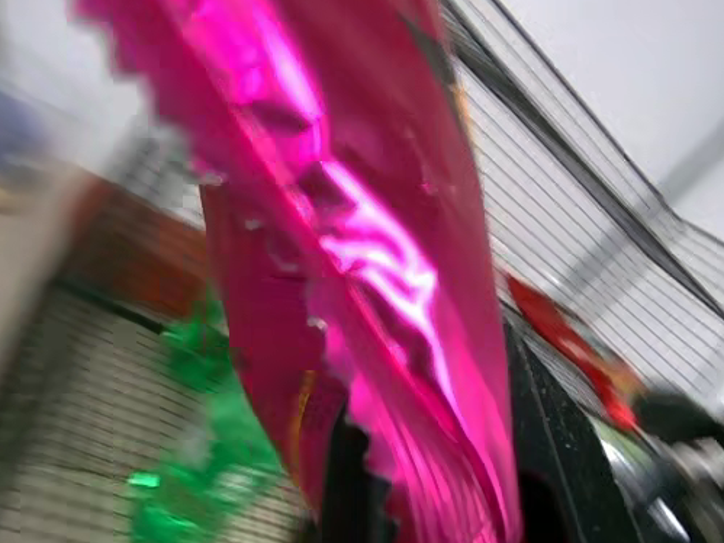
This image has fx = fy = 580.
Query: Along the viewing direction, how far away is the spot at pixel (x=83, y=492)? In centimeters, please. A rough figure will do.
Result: 34 centimeters
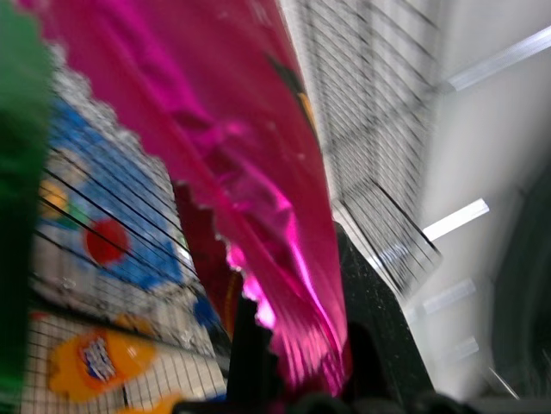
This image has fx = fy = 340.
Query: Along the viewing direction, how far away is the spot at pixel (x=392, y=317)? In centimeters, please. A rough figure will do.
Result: 7 centimeters
